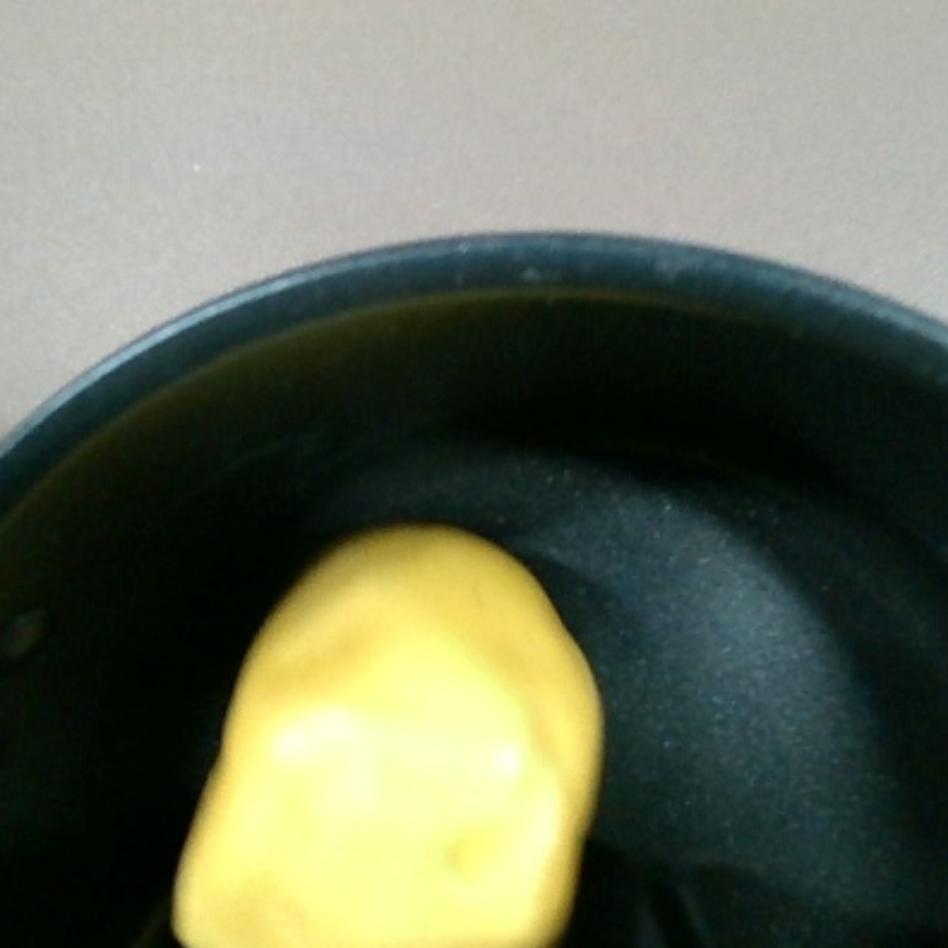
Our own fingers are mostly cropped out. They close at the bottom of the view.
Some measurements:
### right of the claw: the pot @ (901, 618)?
yes

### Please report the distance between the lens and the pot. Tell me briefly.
Somewhere near 154 millimetres.

